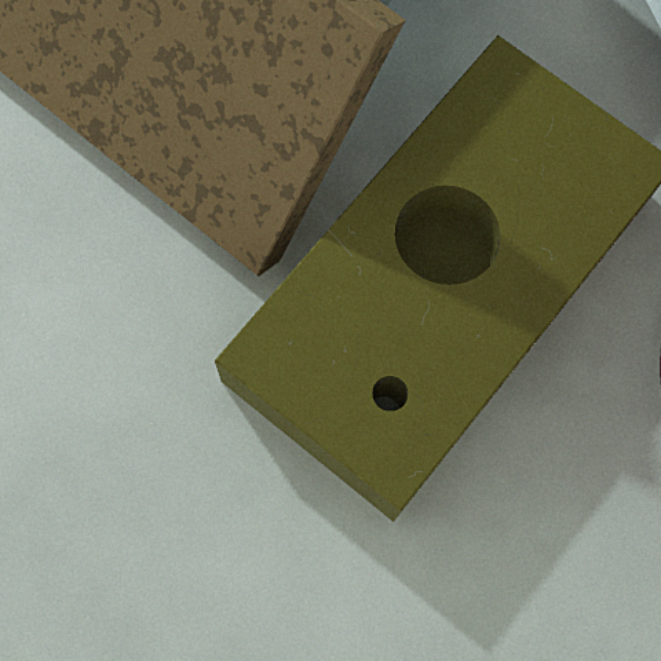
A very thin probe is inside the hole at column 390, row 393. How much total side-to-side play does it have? 0.3 inches
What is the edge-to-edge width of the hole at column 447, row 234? 1.1 inches
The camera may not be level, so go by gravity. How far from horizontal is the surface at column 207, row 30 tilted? 53 deg
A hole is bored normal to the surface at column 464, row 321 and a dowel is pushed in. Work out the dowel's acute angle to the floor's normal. 0 deg
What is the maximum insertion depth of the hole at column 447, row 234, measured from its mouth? 0.6 inches
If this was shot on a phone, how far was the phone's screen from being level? 16 deg
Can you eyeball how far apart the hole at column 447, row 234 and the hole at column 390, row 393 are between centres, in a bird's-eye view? 1.7 inches
